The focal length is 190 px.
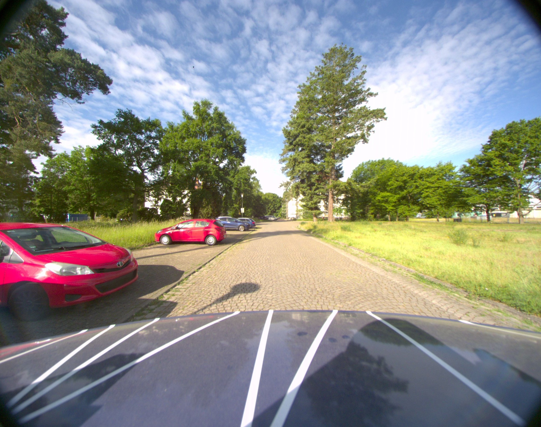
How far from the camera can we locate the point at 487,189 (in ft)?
79.3

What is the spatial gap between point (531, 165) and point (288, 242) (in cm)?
2739

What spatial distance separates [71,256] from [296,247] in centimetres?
798

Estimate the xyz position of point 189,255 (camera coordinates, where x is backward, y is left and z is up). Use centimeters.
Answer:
(-857, 369, -180)

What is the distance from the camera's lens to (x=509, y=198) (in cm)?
1975

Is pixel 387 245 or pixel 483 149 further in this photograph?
pixel 483 149

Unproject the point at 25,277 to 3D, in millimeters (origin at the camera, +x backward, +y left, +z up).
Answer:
(-2899, 3760, -943)

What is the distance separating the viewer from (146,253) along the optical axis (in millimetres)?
8822

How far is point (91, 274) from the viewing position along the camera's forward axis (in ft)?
11.0

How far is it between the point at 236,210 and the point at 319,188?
52341mm

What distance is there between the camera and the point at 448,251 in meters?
7.77

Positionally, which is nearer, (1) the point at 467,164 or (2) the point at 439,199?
(1) the point at 467,164

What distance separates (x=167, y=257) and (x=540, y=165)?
36057 millimetres

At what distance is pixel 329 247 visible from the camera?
986 cm

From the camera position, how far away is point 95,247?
431 centimetres

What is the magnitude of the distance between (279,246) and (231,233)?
9532 mm

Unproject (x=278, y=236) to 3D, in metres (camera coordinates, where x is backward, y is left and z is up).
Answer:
(-14.61, -0.54, -1.64)

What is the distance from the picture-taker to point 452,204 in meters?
30.7

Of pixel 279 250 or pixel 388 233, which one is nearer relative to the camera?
pixel 279 250

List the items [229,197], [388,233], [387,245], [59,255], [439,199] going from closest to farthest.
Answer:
[59,255] < [387,245] < [388,233] < [439,199] < [229,197]

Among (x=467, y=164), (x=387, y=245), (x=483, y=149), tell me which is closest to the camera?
(x=387, y=245)

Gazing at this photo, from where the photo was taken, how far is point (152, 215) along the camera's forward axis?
37462 millimetres

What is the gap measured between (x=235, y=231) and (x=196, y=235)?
10334mm
